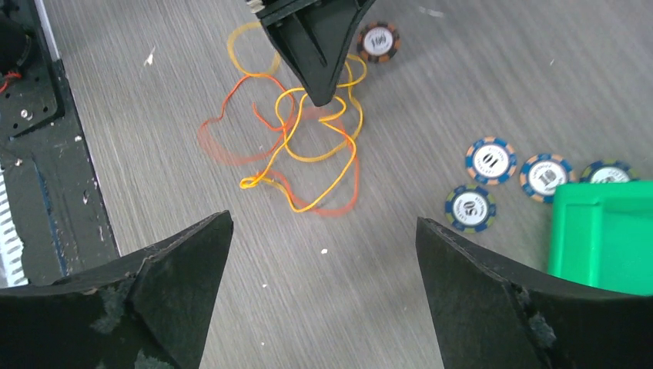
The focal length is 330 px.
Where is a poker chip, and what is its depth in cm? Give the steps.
Position in the image: (470, 204)
Endpoints: (445, 208), (496, 208)
Apparent size = 496 - 445 = 51 px
Real size: about 4.0 cm
Depth = focal length * real size / apparent size = 330 * 4.0 / 51 = 25.9 cm
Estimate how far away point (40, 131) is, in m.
0.365
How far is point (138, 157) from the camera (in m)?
0.341
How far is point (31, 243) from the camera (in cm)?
34.3
